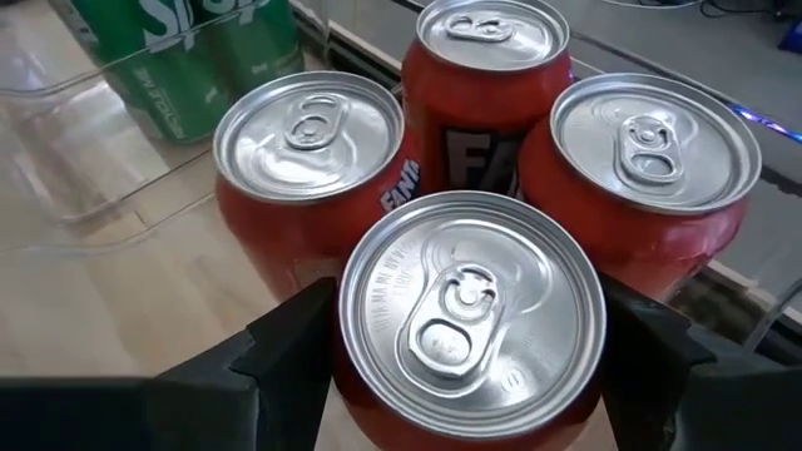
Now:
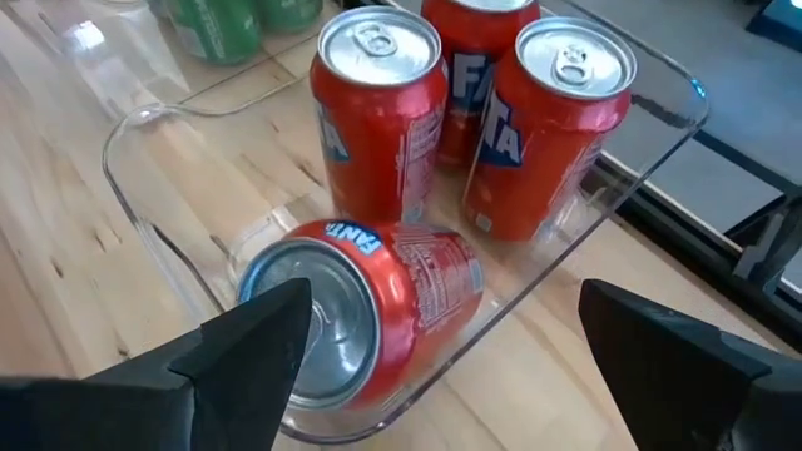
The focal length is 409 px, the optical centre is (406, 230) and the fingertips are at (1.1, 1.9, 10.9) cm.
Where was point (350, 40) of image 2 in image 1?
[269, 128]
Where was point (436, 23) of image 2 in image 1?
[418, 89]
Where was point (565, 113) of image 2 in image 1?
[649, 235]
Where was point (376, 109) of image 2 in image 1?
[300, 238]
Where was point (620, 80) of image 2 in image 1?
[733, 177]
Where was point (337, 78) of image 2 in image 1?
[243, 194]
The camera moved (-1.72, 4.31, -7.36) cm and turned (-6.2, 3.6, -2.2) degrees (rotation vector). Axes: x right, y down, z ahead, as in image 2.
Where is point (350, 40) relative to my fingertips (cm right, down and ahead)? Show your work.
Same point in image 1: (269, 128)
Lens distortion: small
With the camera's turn undone = (269, 128) rotated by (6.2, -3.6, 2.2) degrees = (240, 70)
Disparity in x = 240 − 350 = -110 px
Pixels from centre = 240 − 406 = -166 px
Depth = (focal length × move right − pixels from centre × move ahead) / disparity = (409 × (-1.72) − (-166) × (-7.36)) / (-110) = (-703.48 − 1221.76) / (-110) = -1925.24 / (-110) = 17.5 cm
Right of the camera = (x − centre x) × depth / focal length = (350 − 406) × 17.5 / 409 = -2.4 cm
Down from the camera = (y − centre y) × depth / focal length = (40 − 230) × 17.5 / 409 = -8.1 cm
Offset = (right, down, depth) − fingertips = (-2.4, -8.1, 17.5) − (1.1, 1.9, 10.9) = (-3.5, -10.0, 6.6) cm
Would closing now pinch that exact spot? no
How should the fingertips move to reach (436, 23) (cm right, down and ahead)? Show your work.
Same point in image 1: (418, 89)
Lens distortion: small
With the camera's turn undone = (418, 89) rotated by (6.2, -3.6, 2.2) degrees = (399, 38)
Disparity in x = 399 − 436 = -37 px
Pixels from centre = 399 − 406 = -7 px
Depth = (focal length × move right − pixels from centre × move ahead) / disparity = (409 × (-1.72) − (-7) × (-7.36)) / (-37) = (-703.48 − 51.52) / (-37) = -755 / (-37) = 20.4 cm
Right of the camera = (x − centre x) × depth / focal length = (436 − 406) × 20.4 / 409 = 1.5 cm
Down from the camera = (y − centre y) × depth / focal length = (23 − 230) × 20.4 / 409 = -10.3 cm
Offset = (right, down, depth) − fingertips = (1.5, -10.3, 20.4) − (1.1, 1.9, 10.9) = (0.4, -12.2, 9.5) cm
Would closing now pinch that exact spot? no
